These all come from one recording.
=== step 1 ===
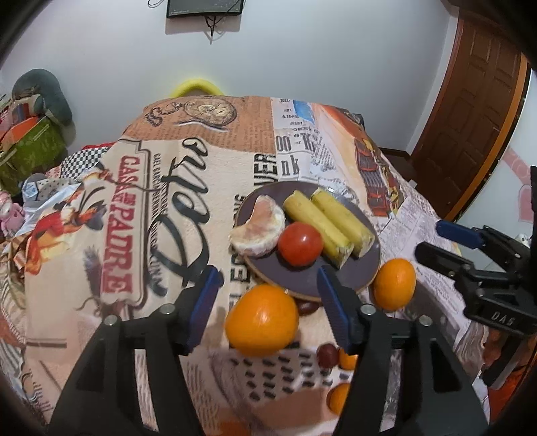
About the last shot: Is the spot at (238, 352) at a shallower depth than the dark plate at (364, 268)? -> Yes.
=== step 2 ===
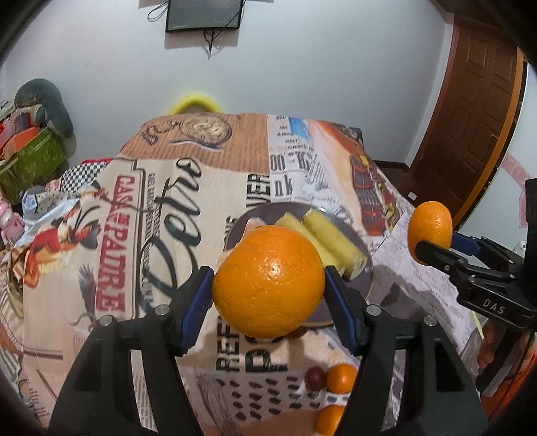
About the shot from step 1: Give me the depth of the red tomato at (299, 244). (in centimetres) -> Roughly 20.4 cm.
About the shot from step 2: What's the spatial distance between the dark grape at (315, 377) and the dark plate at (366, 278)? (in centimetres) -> Roughly 14.0 cm.
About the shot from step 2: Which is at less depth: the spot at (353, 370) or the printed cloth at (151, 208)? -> The spot at (353, 370).
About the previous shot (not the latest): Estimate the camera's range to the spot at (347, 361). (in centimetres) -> Roughly 14.3 cm.
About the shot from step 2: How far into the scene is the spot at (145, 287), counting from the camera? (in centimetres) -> Roughly 19.5 cm.
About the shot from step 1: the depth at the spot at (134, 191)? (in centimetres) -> Roughly 26.1 cm.
